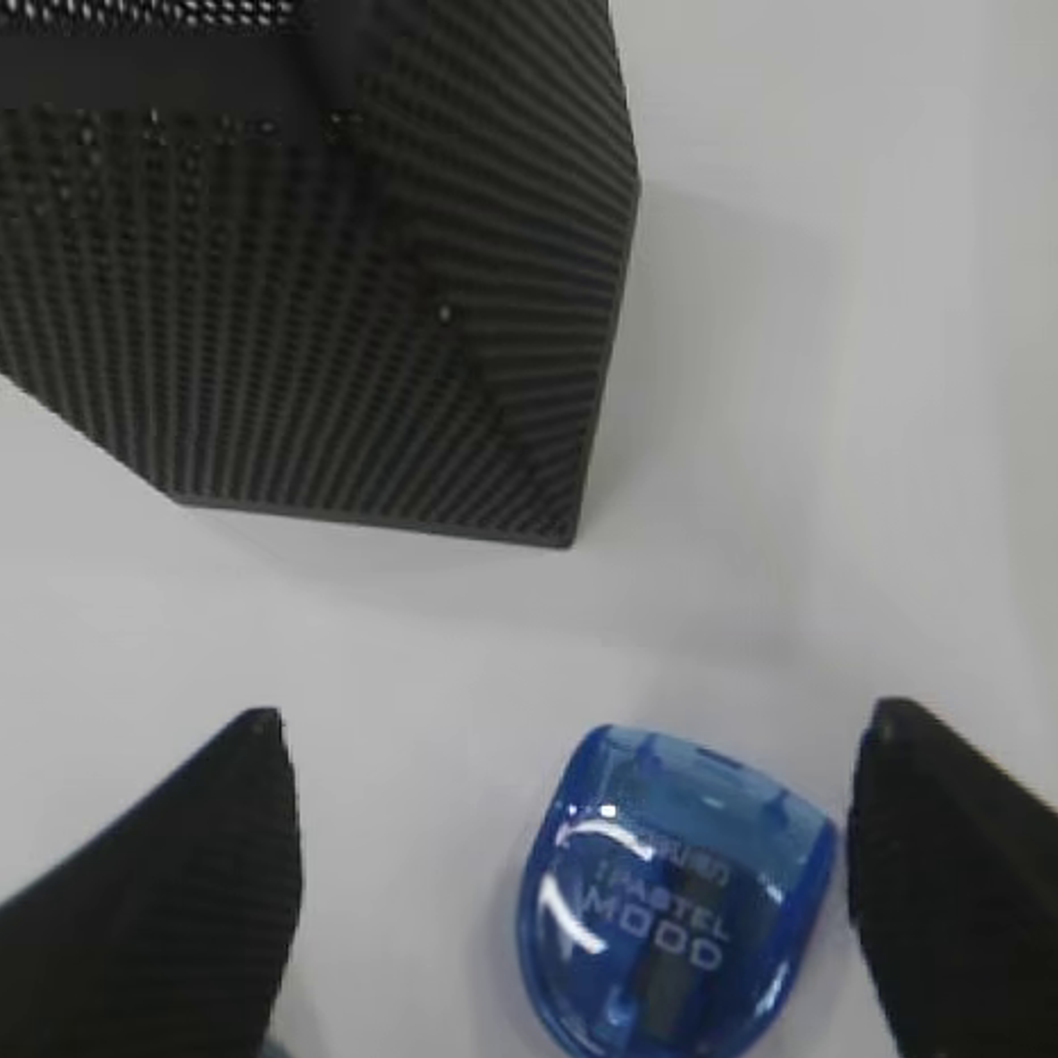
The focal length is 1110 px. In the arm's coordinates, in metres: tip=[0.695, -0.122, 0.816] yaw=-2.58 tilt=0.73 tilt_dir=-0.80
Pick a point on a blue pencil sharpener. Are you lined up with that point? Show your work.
Blue pencil sharpener: at (679, 931)
Going straight down, the gripper lands at: (603, 754)
Gap right in the picture ≈ 0.010 m
Gap up in the picture ≈ -0.022 m
Picture right, in the arm's axes = (cos(yaw), sin(yaw)) = (cos(-2.58), sin(-2.58)) = (-0.846, -0.533)
Picture up, in the arm's axes = (-sin(yaw), cos(yaw)) = (0.533, -0.846)
Move = gap right * picture right + gap up * picture up = 0.010 * (-0.846, -0.533) + (-0.022) * (0.533, -0.846) = (-0.020, 0.013) m
Goal = tip + move = (0.695, -0.122) + (-0.020, 0.013) = (0.675, -0.109) m
Distance to move = sqrt((-0.020)^2 + 0.013^2) = 0.024 m
Lined up (within 0.02 m)? 0.024 >= 0.02, so no
